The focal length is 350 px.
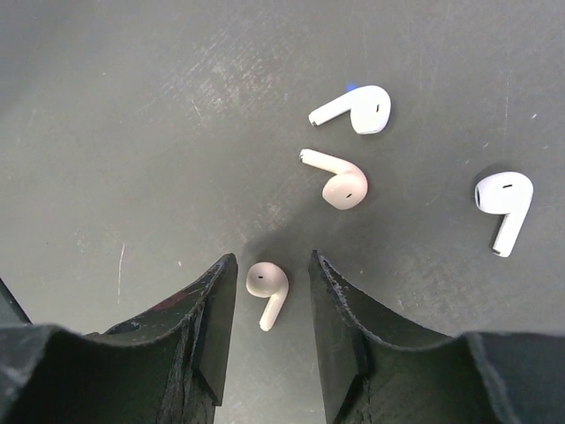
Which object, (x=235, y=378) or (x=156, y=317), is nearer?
(x=156, y=317)

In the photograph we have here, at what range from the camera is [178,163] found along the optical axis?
163mm

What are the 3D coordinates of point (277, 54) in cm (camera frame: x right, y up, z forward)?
(-0.2, 6.9, 14.7)

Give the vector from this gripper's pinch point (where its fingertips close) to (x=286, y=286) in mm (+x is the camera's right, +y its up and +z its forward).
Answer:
(6, -12, 5)

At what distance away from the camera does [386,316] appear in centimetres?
8.3

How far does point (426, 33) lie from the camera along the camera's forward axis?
0.436 feet

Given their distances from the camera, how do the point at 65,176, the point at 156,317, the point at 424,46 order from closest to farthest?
1. the point at 156,317
2. the point at 424,46
3. the point at 65,176

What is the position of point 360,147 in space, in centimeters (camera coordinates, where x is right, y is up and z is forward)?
(3.2, 2.8, 14.3)

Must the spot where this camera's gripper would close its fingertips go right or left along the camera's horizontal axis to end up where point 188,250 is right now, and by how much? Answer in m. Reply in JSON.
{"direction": "left", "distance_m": 0.041}

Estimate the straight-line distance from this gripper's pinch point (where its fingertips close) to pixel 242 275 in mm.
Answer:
21

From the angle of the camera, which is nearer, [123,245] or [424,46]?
[424,46]

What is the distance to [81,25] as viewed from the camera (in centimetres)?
16.8

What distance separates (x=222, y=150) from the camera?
157 millimetres

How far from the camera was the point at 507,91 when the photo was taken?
12.9cm

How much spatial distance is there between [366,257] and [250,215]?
0.179 feet

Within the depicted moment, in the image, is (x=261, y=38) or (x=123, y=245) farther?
(x=123, y=245)

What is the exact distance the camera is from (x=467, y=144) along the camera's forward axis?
134 millimetres

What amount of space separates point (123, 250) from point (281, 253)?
83 mm

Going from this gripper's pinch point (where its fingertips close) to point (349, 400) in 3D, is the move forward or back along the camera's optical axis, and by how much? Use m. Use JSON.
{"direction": "back", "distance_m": 0.077}

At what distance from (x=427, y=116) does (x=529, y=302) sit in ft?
0.273

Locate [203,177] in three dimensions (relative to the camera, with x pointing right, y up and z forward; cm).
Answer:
(-3.7, 1.8, 16.1)

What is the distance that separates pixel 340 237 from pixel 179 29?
118 mm

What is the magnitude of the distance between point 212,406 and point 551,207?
13.7 centimetres

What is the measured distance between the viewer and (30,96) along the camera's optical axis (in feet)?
0.587

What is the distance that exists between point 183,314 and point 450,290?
0.357 ft

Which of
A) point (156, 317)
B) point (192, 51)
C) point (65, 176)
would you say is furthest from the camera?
point (65, 176)

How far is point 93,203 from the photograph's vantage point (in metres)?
0.177
